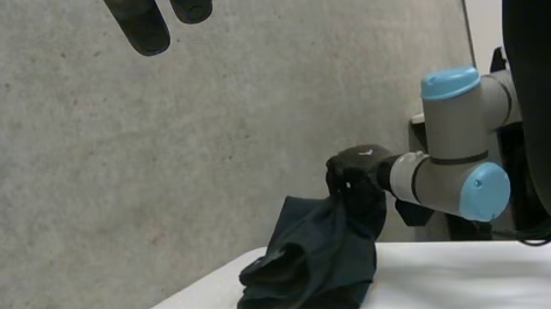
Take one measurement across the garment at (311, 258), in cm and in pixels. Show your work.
Actual size ≈ 16.4 cm
Edge pixels: (310, 200), (312, 308)
Size in pixels = √((312 − 310)² + (308 − 200)²) = 108 px
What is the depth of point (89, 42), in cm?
75.6
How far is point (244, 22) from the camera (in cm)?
108.1
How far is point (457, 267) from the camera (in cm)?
67.3
